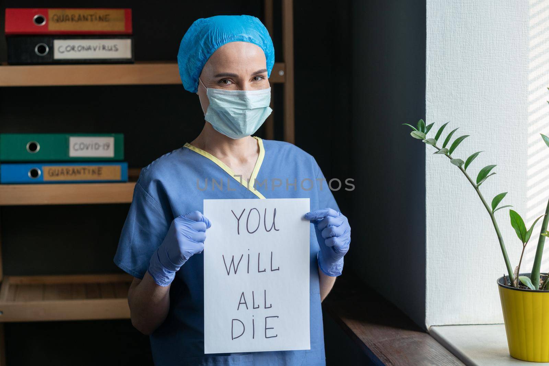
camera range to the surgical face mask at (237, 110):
1.69 m
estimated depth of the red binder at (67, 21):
2.14 m
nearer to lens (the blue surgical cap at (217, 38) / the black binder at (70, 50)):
the blue surgical cap
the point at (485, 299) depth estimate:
1.91 m
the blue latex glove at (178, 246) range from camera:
1.56 m
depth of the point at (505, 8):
1.86 m
